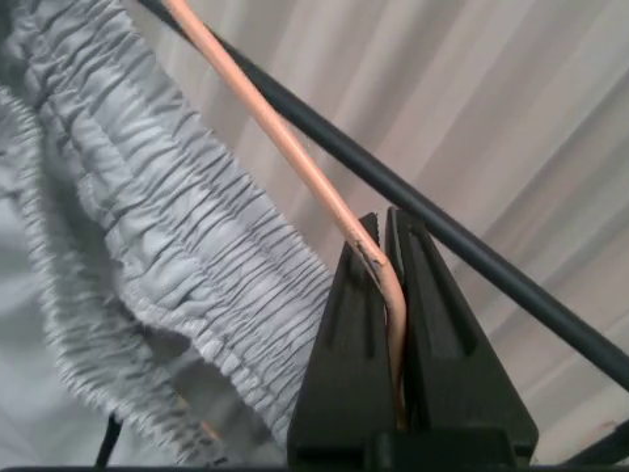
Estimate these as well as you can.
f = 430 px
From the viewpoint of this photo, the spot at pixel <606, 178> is 818mm away.
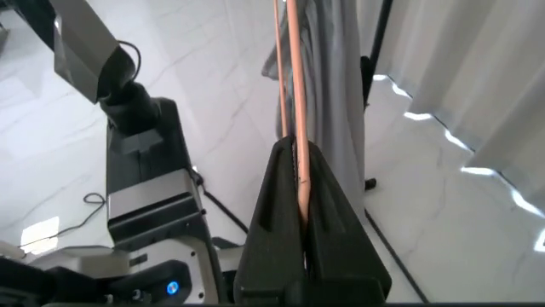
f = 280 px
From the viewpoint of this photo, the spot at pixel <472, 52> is 1164mm away.
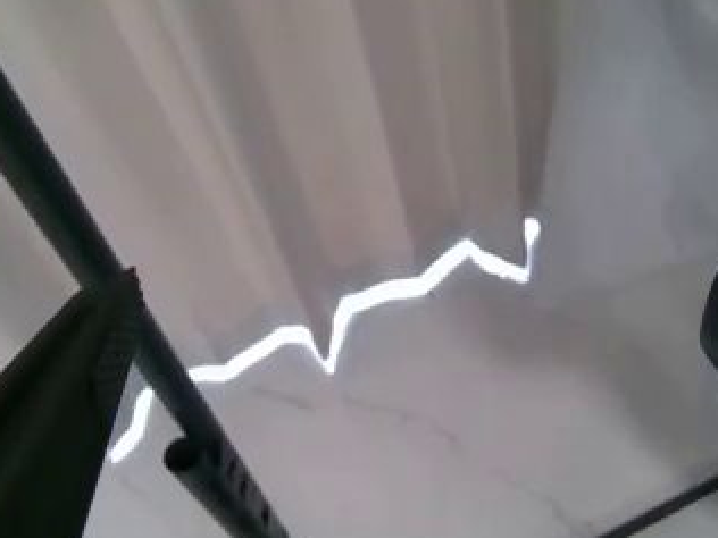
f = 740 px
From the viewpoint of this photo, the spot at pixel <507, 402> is 1244mm away.
